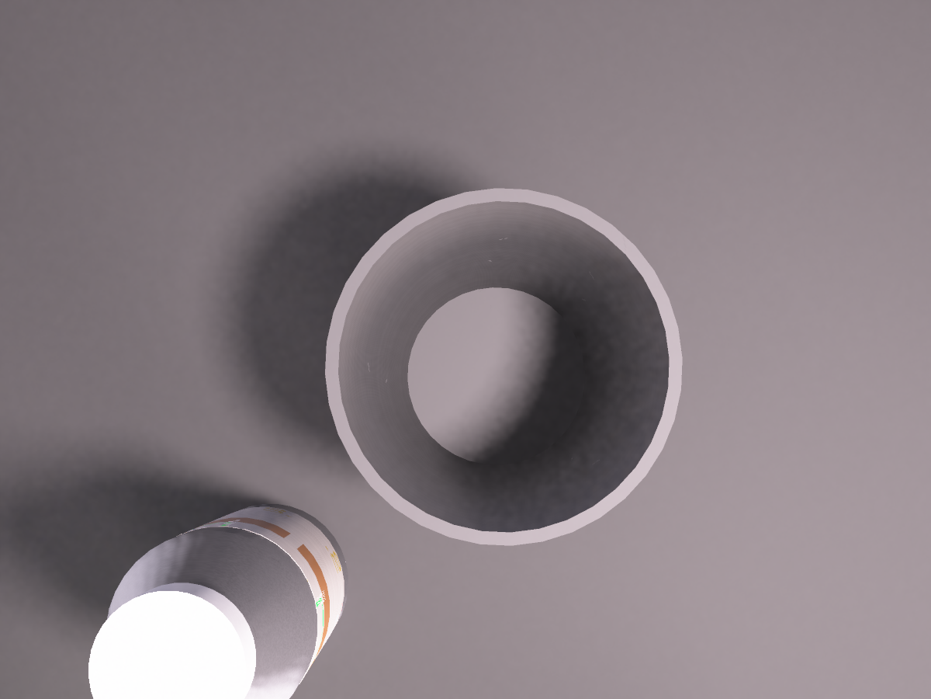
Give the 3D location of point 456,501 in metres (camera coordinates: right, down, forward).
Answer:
(-0.002, 0.037, 0.351)

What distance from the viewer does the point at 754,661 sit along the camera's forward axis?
41.3cm

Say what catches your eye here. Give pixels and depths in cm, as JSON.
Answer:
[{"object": "bottle", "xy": [223, 610], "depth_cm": 27.5}]

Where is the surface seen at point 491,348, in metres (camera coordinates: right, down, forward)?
(0.007, 0.000, 0.413)

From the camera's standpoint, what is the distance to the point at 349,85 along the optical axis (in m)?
0.42

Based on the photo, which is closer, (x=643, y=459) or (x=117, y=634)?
(x=117, y=634)

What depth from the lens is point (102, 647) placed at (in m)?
0.27

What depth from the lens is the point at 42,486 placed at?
416mm

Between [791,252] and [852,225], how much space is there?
0.02 m

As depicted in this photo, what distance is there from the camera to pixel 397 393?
0.40 meters

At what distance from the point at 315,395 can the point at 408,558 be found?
0.05 metres

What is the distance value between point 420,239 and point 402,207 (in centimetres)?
8.1

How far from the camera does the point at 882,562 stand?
16.31 inches

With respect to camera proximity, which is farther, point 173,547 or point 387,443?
point 387,443

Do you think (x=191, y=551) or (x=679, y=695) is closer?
(x=191, y=551)

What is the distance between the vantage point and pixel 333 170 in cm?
42.0

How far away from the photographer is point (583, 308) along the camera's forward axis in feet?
1.27

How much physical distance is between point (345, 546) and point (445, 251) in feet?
0.34
